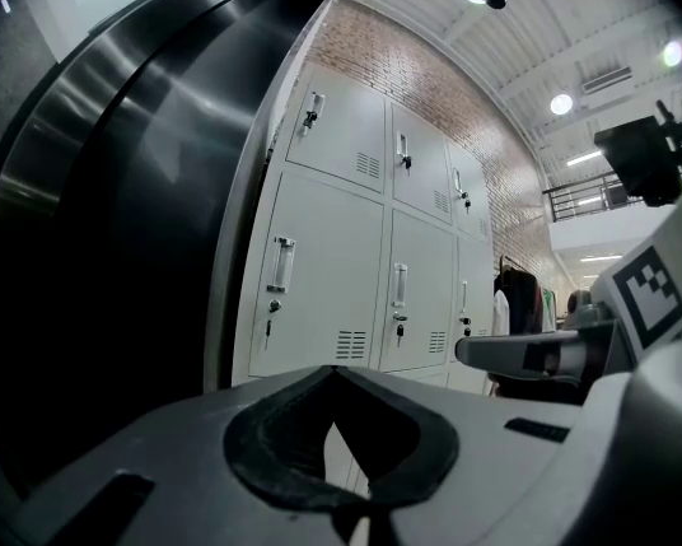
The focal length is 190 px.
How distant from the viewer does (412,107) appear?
4.066 feet

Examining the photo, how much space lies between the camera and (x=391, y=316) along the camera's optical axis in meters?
0.451

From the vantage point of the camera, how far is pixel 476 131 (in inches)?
68.66

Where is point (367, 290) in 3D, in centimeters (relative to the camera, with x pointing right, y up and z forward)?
(5.9, -4.0, 42.7)

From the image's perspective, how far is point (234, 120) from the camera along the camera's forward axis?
17.2 cm

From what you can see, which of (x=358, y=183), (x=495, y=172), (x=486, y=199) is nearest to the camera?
(x=358, y=183)

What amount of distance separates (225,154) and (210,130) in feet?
0.135

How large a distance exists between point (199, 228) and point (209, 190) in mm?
41

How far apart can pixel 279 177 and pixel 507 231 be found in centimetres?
235.9

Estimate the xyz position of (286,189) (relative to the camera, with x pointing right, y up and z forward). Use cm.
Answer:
(-11.0, 17.4, 36.9)

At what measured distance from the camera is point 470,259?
24.45 inches

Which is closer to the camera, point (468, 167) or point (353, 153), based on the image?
point (353, 153)

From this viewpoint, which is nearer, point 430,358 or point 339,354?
point 339,354

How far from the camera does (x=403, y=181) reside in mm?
514

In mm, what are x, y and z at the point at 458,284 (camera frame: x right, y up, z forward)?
(386, -35, 578)

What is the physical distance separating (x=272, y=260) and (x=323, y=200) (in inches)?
6.74

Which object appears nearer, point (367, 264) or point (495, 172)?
point (367, 264)

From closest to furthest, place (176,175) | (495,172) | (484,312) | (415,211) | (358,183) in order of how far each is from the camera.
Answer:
1. (176,175)
2. (358,183)
3. (415,211)
4. (484,312)
5. (495,172)

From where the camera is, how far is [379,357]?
428mm

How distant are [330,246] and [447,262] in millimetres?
388

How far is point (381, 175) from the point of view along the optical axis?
0.479 metres

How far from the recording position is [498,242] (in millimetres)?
1561

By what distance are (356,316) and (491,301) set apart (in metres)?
0.647
